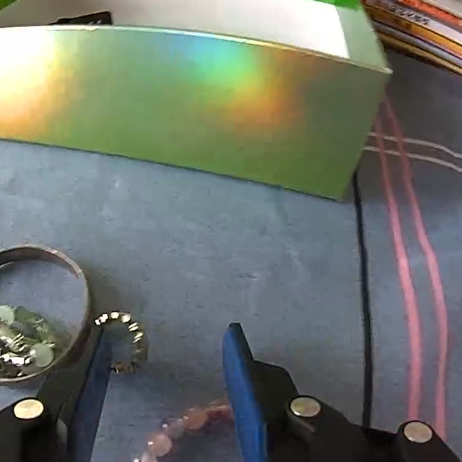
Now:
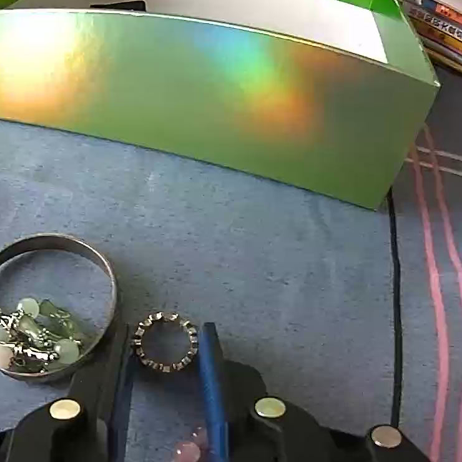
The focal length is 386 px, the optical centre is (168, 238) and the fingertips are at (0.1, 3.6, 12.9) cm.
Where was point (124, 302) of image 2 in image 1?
[95, 304]
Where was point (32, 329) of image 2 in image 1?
[8, 335]
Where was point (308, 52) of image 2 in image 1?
[266, 52]
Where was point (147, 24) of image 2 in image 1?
[111, 37]
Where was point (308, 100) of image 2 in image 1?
[268, 98]
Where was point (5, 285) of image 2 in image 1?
out of view
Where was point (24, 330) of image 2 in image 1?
[0, 336]
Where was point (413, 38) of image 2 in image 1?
[368, 28]
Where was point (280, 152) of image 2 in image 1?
[242, 150]
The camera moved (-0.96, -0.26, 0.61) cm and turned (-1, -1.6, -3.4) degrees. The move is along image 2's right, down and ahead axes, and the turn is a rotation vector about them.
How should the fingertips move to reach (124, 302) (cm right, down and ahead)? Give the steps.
In image 1: (95, 304)
Lens distortion: too large to triangulate
Estimated depth ≈ 14.0 cm
Right of the camera = (x − centre x) × depth ÷ focal length = (124 − 168) × 14.0 ÷ 386 = -1.6 cm
Down from the camera = (y − centre y) × depth ÷ focal length = (302 − 238) × 14.0 ÷ 386 = 2.3 cm
From the fingertips = (right, down, depth) − fingertips = (-1.6, 2.3, 14.0) − (0.1, 3.6, 12.9) = (-1.7, -1.3, 1.1) cm
Between the fingers? maybe
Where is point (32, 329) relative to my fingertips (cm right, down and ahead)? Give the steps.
In image 1: (8, 335)
Lens distortion: too large to triangulate
Estimated depth ≈ 12.2 cm
Right of the camera ≈ -4.6 cm
Down from the camera ≈ 3.1 cm
From the fingertips = (right, down, depth) − fingertips = (-4.6, 3.1, 12.2) − (0.1, 3.6, 12.9) = (-4.7, -0.5, -0.7) cm
Between the fingers? maybe
